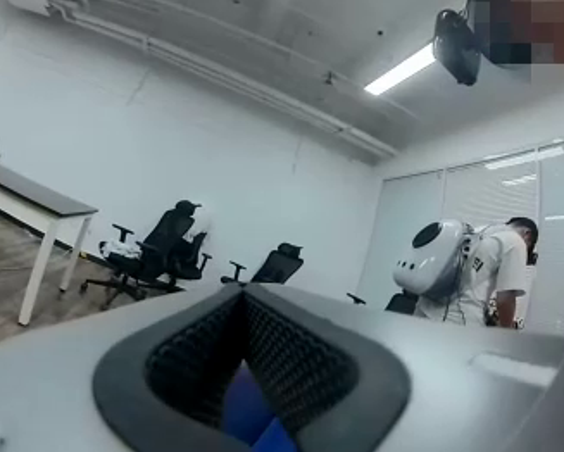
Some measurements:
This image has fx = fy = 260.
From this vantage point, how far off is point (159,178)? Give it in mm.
Depth: 3018 mm.
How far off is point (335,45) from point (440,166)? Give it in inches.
That's roughly 84.7 in.
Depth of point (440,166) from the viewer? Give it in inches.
Looks like 121.0 in.
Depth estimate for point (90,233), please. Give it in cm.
Point (90,233) sits about 275.2 cm away.
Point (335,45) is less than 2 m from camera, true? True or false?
false
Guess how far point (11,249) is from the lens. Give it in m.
I'd estimate 1.806 m.
